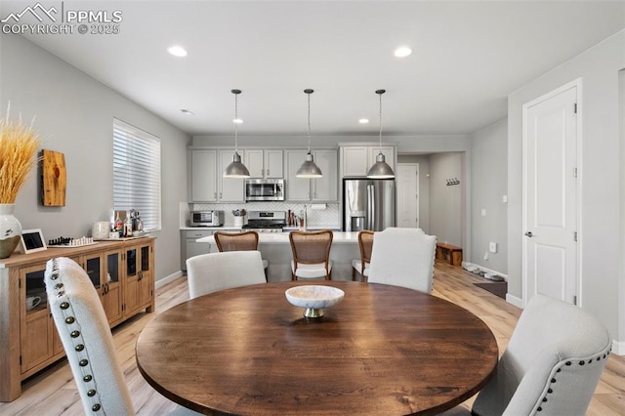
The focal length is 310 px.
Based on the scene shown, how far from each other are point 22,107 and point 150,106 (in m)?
1.86

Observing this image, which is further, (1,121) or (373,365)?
(1,121)

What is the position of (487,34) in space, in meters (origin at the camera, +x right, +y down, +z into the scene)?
(1.38, -1.37, 2.46)

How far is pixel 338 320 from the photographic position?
1.20 metres

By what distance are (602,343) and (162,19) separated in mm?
2833

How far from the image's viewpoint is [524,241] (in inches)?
140

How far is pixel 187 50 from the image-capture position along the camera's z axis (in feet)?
8.81

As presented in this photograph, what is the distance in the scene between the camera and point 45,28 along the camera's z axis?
238 centimetres

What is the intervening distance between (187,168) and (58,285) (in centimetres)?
534

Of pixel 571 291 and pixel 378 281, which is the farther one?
pixel 571 291

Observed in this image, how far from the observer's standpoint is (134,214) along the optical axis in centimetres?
363

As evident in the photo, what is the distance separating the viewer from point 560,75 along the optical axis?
3062 mm

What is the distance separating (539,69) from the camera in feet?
10.3

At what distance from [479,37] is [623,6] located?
882 mm

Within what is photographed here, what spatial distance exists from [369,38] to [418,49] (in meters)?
0.49

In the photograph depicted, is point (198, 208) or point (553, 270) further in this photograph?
point (198, 208)

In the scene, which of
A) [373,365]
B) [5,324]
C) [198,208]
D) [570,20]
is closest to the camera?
[373,365]

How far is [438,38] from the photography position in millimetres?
2504

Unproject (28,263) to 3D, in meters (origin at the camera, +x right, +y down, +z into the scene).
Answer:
(-1.80, 0.35, 1.98)

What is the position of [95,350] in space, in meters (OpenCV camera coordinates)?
(-0.50, 0.33, 0.72)

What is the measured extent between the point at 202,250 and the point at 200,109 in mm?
2401

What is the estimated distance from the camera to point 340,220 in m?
5.70

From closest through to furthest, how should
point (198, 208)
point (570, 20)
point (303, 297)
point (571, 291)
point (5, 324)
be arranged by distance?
point (303, 297), point (5, 324), point (570, 20), point (571, 291), point (198, 208)
